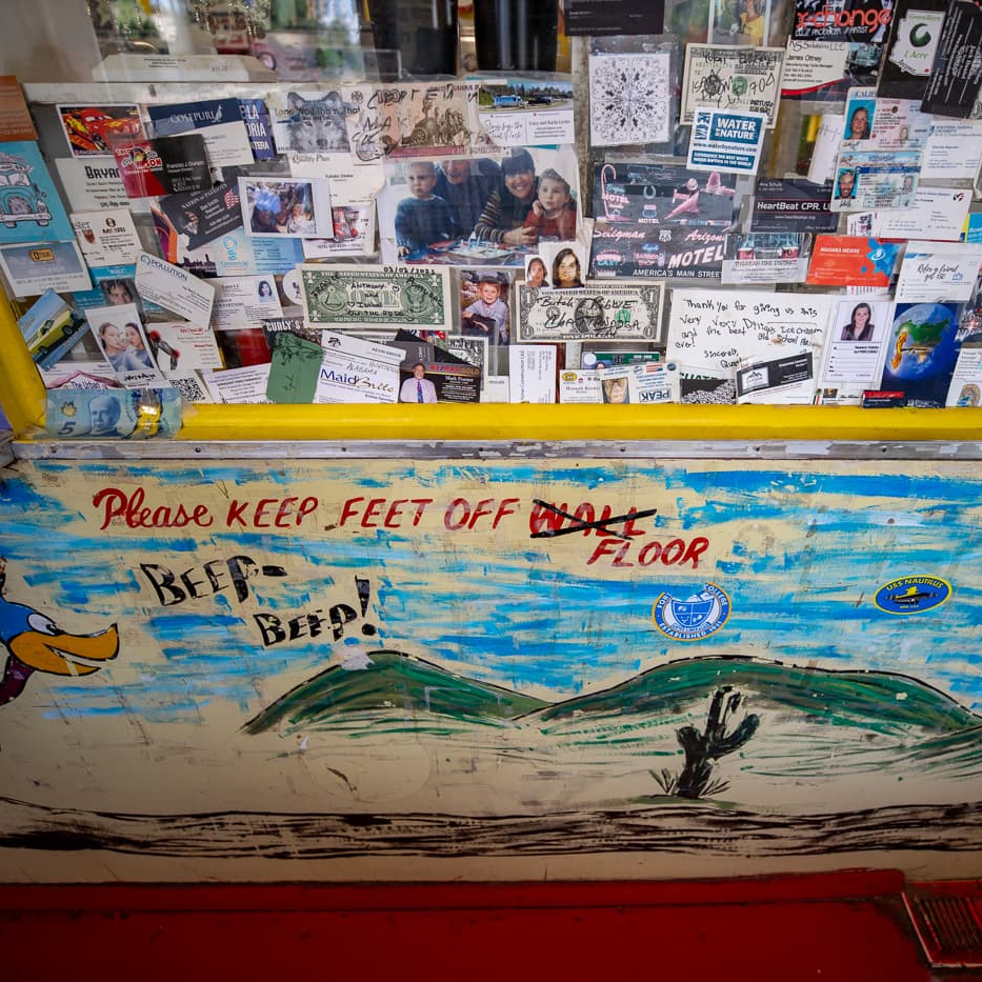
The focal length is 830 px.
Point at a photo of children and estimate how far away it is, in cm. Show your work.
Pixel: (478, 208)
Edge pixels: (379, 221), (575, 194)
Size in pixels = √((575 − 379)² + (221 − 194)²) = 198 px
True size ≈ 19.8 cm
Distance from the camera = focal length × true size / size in pixels = 830 × 19.8 / 198 = 83.0 cm
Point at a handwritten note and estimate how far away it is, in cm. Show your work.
Pixel: (744, 326)
Edge pixels: (669, 332), (828, 320)
Size in pixels = √((828 − 669)² + (332 − 320)²) = 159 px
True size ≈ 17.2 cm
Distance from the camera = focal length × true size / size in pixels = 830 × 17.2 / 159 = 89.8 cm
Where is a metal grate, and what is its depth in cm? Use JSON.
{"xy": [980, 923], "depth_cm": 124.6}
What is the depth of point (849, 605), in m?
1.037
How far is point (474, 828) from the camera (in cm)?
123.3
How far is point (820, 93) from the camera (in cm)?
79.1
